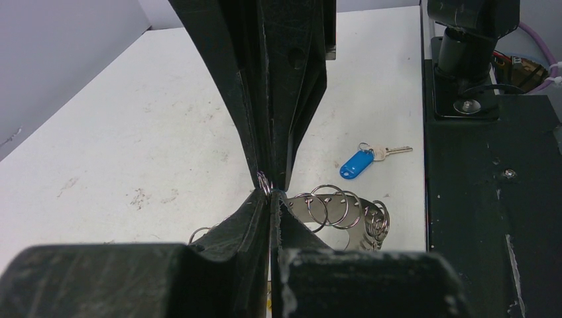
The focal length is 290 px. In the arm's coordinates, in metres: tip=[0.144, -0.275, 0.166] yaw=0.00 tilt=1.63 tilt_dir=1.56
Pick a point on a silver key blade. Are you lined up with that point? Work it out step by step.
Silver key blade: pixel (397, 150)
Where the gripper would land if lowered straight down: (308, 295)
Gap right in the picture ≈ 0.119 m
Gap up in the picture ≈ 0.157 m
Picture right, in the arm's axes = (cos(yaw), sin(yaw)) = (cos(0.00), sin(0.00)) = (1.000, 0.000)
Picture up, in the arm's axes = (-sin(yaw), cos(yaw)) = (0.000, 1.000)
Move = gap right × picture right + gap up × picture up = 0.119 × (1.000, 0.000) + 0.157 × (0.000, 1.000) = (0.119, 0.157) m
New position = tip + move = (0.144, -0.275) + (0.119, 0.157) = (0.263, -0.118) m
Distance to move = √(0.119² + 0.157²) = 0.197 m
Lined up (within 0.02 m)? 0.197 ≥ 0.02, so no
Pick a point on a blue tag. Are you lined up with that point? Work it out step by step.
Blue tag: pixel (362, 159)
Where the gripper would land if lowered straight down: (308, 295)
Gap right in the picture ≈ 0.075 m
Gap up in the picture ≈ 0.148 m
Picture right, in the arm's axes = (cos(yaw), sin(yaw)) = (cos(0.00), sin(0.00)) = (1.000, 0.000)
Picture up, in the arm's axes = (-sin(yaw), cos(yaw)) = (0.000, 1.000)
Move = gap right × picture right + gap up × picture up = 0.075 × (1.000, 0.000) + 0.148 × (0.000, 1.000) = (0.075, 0.148) m
New position = tip + move = (0.144, -0.275) + (0.075, 0.148) = (0.219, -0.127) m
Distance to move = √(0.075² + 0.148²) = 0.166 m
Lined up (within 0.02 m)? 0.166 ≥ 0.02, so no
